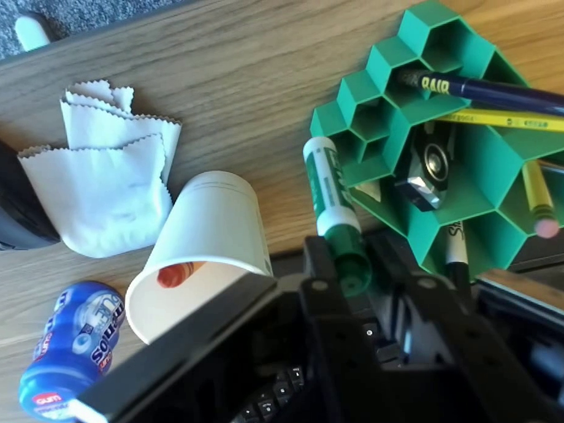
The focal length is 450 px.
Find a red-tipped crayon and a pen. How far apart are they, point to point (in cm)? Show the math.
Red-tipped crayon: at (176, 273), depth: about 23.3 cm
Pen: at (330, 183), depth: about 19.3 cm
Gap in the image plane: about 8.6 cm
Depth gap = 23.3 - 19.3 = 4.0 cm
Total distance = sqrt(gap in the image plane^2 + depth gap^2) = sqrt(8.6^2 + 4.0^2) = 9.5 cm
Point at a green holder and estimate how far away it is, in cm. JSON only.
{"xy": [499, 177], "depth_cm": 22.8}
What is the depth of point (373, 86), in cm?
25.1
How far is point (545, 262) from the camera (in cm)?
33.0
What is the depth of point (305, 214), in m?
0.338
